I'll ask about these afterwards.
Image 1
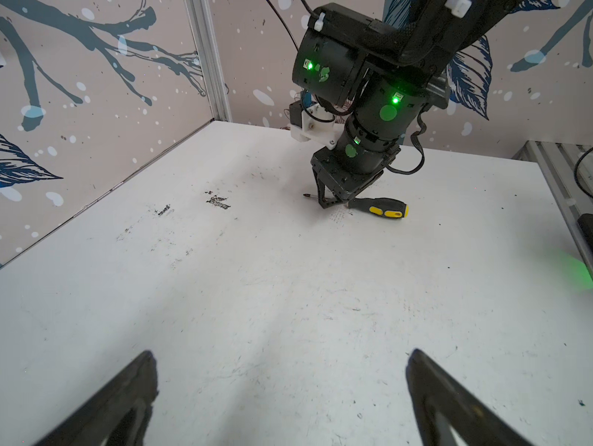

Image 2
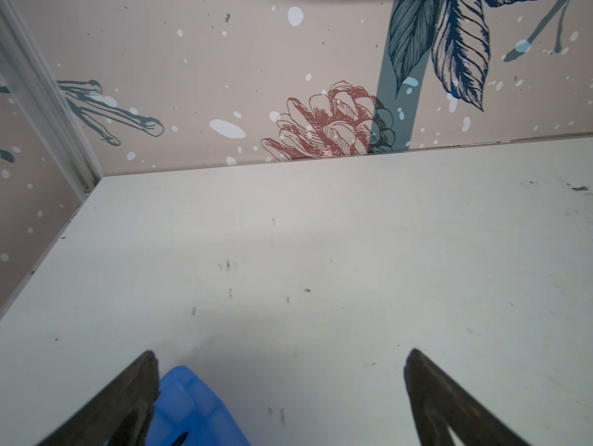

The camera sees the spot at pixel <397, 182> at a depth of 42.2 centimeters.
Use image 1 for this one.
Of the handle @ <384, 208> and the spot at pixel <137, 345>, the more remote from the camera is the handle @ <384, 208>.
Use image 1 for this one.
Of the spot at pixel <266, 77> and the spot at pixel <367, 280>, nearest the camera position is the spot at pixel <367, 280>.
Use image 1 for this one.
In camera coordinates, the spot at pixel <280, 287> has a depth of 30.0 centimeters.
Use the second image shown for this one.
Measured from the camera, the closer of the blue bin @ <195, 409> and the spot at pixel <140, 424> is the spot at pixel <140, 424>.
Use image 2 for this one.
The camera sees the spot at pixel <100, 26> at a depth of 33.1 centimeters.
